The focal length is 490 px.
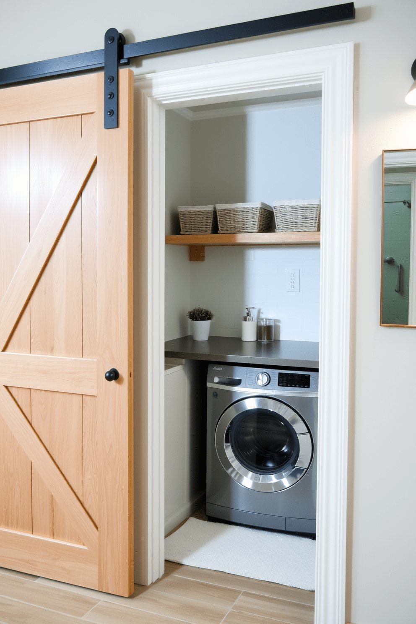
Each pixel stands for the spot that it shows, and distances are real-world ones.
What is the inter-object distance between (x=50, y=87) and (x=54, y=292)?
34.3 inches

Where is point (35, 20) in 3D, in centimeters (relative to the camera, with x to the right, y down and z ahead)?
(-78, -132, 224)

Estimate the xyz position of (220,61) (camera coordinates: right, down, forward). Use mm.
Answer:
(50, -970, 1908)

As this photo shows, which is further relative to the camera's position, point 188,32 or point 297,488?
point 297,488

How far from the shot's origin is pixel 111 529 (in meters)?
2.06

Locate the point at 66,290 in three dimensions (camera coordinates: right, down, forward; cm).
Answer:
(-61, -9, 212)

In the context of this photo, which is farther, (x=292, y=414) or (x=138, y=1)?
(x=292, y=414)

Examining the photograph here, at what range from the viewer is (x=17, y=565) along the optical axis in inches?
89.1

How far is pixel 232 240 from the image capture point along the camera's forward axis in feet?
9.20

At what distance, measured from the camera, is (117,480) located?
2041 mm

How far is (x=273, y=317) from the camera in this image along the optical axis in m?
3.18

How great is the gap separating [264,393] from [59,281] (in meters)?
1.20

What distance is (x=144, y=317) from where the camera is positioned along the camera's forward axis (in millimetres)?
2104

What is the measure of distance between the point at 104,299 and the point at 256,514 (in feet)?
4.97

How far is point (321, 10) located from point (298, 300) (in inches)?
67.3

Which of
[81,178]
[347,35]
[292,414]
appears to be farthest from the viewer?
[292,414]

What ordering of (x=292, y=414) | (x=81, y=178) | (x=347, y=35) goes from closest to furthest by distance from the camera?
(x=347, y=35) < (x=81, y=178) < (x=292, y=414)

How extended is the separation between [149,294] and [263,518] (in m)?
1.45

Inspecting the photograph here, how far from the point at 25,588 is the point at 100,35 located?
94.9 inches

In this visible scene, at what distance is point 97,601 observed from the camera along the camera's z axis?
80.8 inches

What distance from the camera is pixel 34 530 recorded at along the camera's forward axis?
224cm

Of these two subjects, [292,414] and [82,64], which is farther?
[292,414]

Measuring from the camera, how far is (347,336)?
1767 mm
